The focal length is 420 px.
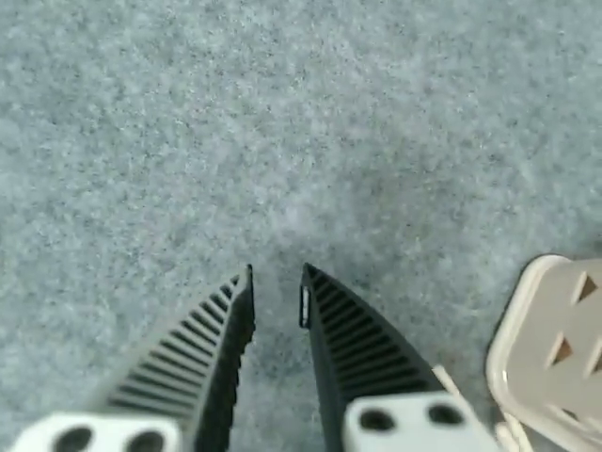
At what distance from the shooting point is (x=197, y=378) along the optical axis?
8.7 cm

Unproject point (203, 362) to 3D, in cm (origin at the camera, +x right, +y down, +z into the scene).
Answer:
(-2.1, 2.9, 9.2)

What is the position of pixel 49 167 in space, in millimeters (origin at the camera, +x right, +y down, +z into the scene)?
(-85, -21, 145)

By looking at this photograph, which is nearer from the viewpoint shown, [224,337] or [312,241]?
[224,337]

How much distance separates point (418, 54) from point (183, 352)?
14.7cm

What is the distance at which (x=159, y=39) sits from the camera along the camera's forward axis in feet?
0.51

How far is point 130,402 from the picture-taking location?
0.08 meters

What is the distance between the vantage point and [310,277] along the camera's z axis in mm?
125

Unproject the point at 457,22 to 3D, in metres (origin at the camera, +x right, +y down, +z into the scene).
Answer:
(0.067, -0.087, 0.179)

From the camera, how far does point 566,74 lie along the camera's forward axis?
184 mm

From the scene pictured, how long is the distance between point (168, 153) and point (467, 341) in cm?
13.1

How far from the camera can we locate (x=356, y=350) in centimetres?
9.5

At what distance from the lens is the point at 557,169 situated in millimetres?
178

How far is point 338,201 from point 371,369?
0.08 metres

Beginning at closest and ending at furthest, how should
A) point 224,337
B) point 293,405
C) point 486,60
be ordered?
point 224,337, point 293,405, point 486,60

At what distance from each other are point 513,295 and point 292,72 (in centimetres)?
12.2

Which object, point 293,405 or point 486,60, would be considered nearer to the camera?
point 293,405

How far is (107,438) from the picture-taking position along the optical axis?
0.07m

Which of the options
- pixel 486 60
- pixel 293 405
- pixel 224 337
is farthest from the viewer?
pixel 486 60

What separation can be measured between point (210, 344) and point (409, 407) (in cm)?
4.6

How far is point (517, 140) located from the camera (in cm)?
17.7

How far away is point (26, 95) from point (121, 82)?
3.2cm

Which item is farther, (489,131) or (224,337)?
(489,131)
